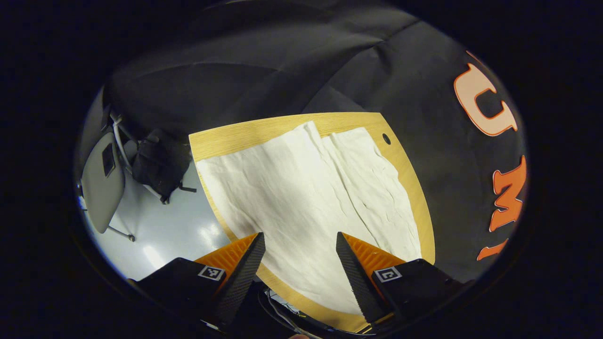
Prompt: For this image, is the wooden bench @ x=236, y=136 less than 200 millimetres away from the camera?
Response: nope

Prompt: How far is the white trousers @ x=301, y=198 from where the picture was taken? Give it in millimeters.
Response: 268 millimetres

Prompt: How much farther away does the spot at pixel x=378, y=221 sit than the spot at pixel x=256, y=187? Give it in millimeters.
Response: 94 millimetres

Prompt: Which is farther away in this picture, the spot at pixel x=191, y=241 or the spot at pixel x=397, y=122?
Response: the spot at pixel x=191, y=241

